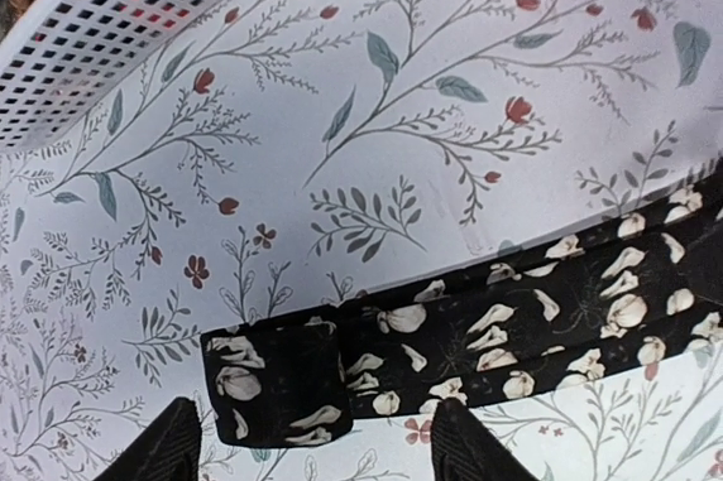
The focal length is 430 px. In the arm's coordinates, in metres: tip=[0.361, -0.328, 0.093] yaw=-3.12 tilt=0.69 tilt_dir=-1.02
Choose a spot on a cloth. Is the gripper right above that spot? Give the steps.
Cloth: at (623, 296)
Going straight down, the gripper lands at: (390, 355)
Offset right in the image ~ 0.092 m
Offset up in the image ~ 0.022 m
Image right, in the arm's axes = (cos(yaw), sin(yaw)) = (cos(-3.12), sin(-3.12)) = (-1.000, -0.022)
Image up, in the arm's axes = (-sin(yaw), cos(yaw)) = (0.022, -1.000)
Move = offset right * image right + offset up * image up = 0.092 * (-1.000, -0.022) + 0.022 * (0.022, -1.000) = (-0.092, -0.024) m
New position = tip + move = (0.361, -0.328) + (-0.092, -0.024) = (0.269, -0.352) m
Length of the move = sqrt((-0.092)**2 + (-0.024)**2) = 0.095 m
Lined up (within 0.02 m)? 0.095 >= 0.02, so no
